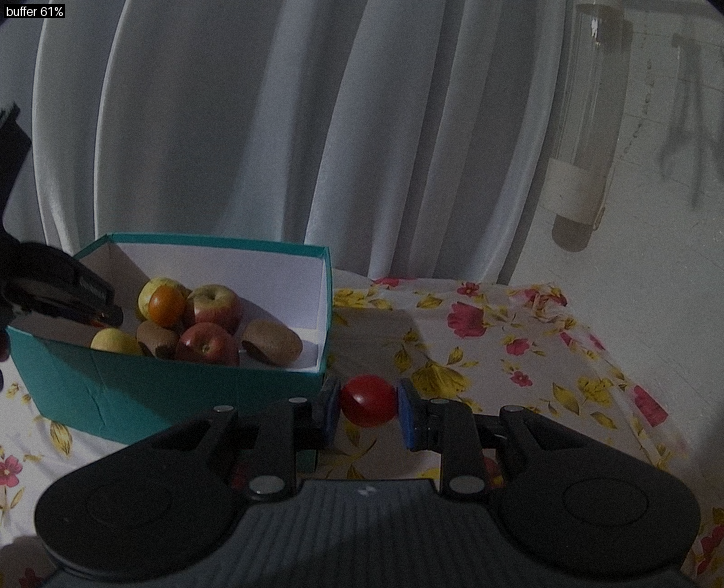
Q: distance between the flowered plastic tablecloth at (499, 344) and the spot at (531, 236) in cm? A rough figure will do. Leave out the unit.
26
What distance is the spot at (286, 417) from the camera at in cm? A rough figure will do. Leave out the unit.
8
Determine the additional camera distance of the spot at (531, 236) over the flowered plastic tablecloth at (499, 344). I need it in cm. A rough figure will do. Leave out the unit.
13
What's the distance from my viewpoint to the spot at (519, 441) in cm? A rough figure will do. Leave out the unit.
7
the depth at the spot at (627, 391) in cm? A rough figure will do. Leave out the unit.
35
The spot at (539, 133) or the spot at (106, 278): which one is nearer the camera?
spot at (106, 278)
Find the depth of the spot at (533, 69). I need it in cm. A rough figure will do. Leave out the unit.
45
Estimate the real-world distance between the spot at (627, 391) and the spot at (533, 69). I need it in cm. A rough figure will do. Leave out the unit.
55
